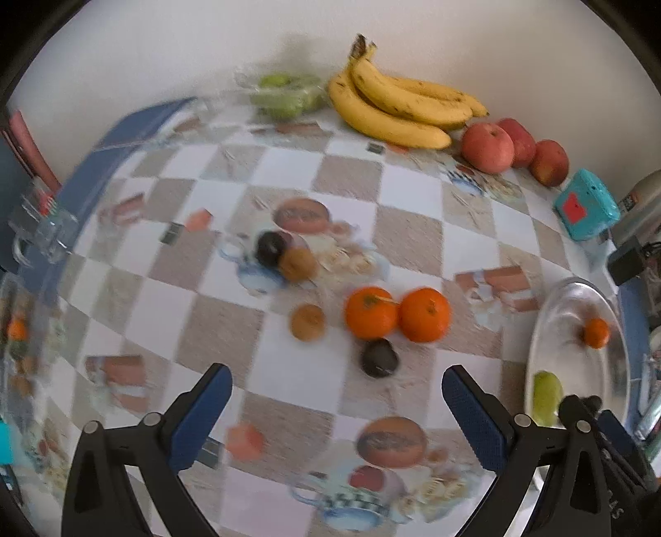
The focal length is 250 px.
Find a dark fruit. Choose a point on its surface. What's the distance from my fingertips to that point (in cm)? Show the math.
Where the fingertips would meet: pixel (334, 357), depth ≈ 13.1 cm
Dark fruit: pixel (272, 245), depth ≈ 18.5 cm
Forward = object depth - fingertip depth = 18.5 - 13.1 = 5.4 cm
Right of the fingertips ≈ -4.7 cm
Down from the fingertips ≈ -6.9 cm
Total distance = sqrt(forward^2 + right^2 + down^2) = sqrt(5.4^2 + (-4.7)^2 + (-6.9)^2) = 9.9 cm
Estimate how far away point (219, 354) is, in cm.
17.3
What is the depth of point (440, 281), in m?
0.20
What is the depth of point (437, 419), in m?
0.16
